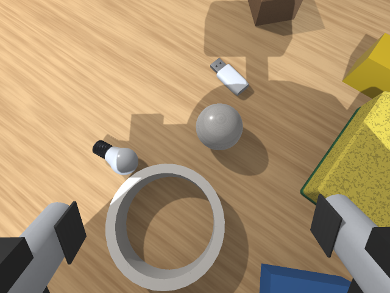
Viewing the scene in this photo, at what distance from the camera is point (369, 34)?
0.23 metres

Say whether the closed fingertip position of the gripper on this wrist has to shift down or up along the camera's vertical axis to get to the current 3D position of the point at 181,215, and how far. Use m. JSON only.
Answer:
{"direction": "down", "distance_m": 0.030}

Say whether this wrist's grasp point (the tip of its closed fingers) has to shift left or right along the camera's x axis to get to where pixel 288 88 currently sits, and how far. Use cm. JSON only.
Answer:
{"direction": "right", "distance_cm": 9.1}

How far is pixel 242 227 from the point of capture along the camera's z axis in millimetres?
186

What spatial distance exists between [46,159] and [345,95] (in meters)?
0.29

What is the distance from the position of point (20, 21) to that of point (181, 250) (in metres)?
0.31

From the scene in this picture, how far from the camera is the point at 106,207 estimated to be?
0.645 ft

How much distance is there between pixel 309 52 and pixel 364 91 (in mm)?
64

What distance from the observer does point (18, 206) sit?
20.1cm

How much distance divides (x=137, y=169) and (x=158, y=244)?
0.07 metres

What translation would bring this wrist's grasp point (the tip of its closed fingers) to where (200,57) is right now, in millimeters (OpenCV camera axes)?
(4, -122, 138)

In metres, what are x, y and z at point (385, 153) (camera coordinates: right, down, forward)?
(0.139, 0.006, 0.161)

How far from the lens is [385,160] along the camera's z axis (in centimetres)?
16.0

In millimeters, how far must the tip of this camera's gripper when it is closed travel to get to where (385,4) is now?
306

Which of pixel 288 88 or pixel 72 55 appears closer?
pixel 288 88

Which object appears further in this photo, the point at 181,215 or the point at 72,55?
the point at 72,55

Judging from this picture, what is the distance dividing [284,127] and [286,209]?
74 millimetres

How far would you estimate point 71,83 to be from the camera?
23.1 centimetres

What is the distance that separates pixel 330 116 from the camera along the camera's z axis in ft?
0.68

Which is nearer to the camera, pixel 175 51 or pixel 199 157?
pixel 199 157

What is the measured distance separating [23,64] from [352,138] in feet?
1.06

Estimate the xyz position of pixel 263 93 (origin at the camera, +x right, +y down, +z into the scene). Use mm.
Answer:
(67, -52, 217)

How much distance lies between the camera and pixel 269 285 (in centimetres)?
15.1

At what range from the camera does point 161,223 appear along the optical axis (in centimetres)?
19.1

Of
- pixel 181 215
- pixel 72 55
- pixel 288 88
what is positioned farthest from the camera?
pixel 72 55

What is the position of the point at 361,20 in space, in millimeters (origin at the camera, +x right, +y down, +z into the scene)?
(175, -133, 232)

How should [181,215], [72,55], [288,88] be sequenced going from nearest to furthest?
[181,215] < [288,88] < [72,55]
